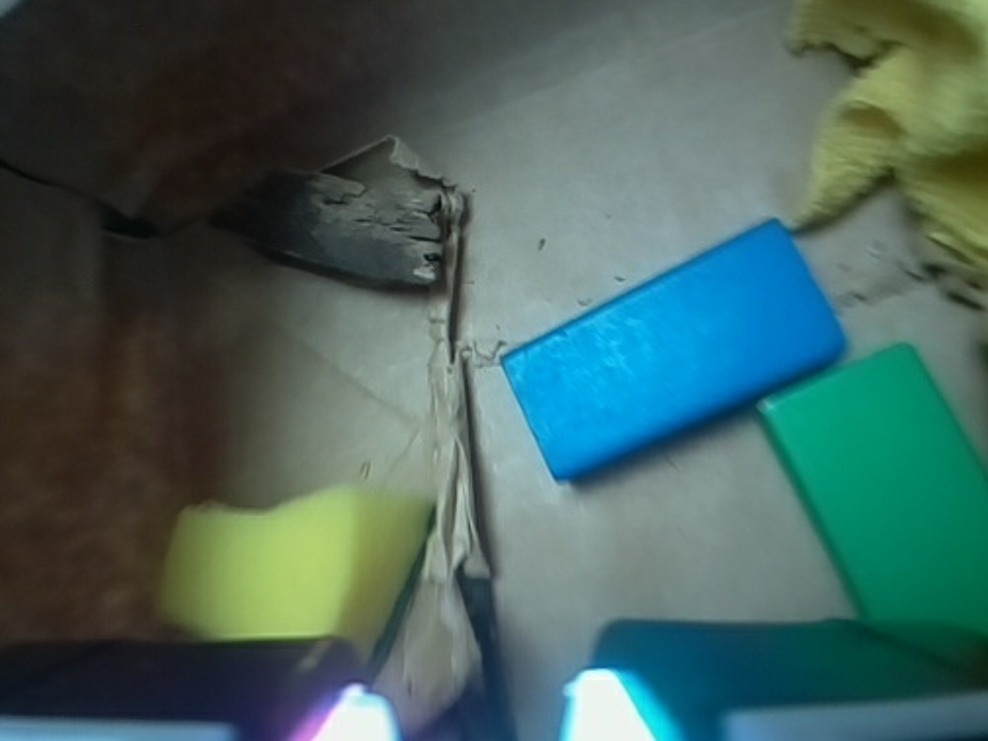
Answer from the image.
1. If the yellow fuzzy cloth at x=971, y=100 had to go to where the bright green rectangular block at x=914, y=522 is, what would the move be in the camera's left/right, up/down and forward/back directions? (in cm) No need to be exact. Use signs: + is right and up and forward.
-1, -7, 1
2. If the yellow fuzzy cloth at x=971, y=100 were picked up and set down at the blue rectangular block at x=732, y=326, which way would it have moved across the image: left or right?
left
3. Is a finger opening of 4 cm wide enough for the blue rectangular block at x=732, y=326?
yep
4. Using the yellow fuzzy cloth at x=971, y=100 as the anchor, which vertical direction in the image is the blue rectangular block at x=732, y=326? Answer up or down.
down
